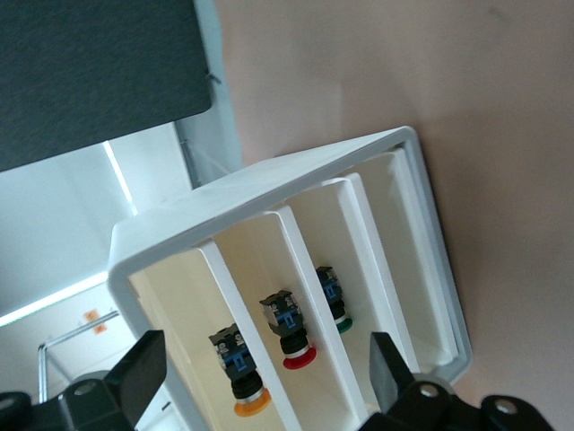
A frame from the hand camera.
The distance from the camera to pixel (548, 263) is 27.9 cm.
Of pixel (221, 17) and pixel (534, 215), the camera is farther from pixel (221, 17).
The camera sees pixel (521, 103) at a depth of 25.0 cm.
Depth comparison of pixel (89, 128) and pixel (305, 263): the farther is pixel (89, 128).
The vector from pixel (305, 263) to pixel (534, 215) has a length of 18.6 cm.
